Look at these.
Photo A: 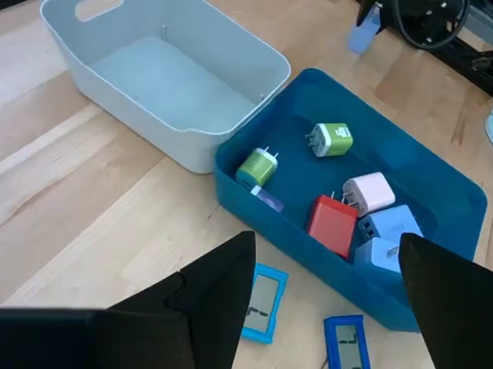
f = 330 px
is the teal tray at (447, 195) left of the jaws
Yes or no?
No
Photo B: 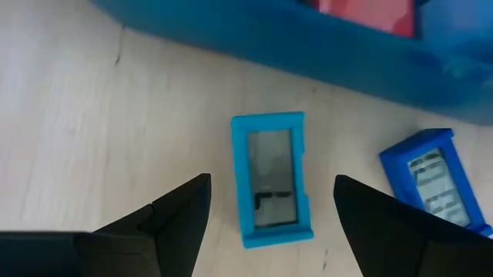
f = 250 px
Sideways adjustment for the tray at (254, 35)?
Left: 0.8 cm
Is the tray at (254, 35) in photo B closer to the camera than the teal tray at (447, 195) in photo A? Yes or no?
Yes
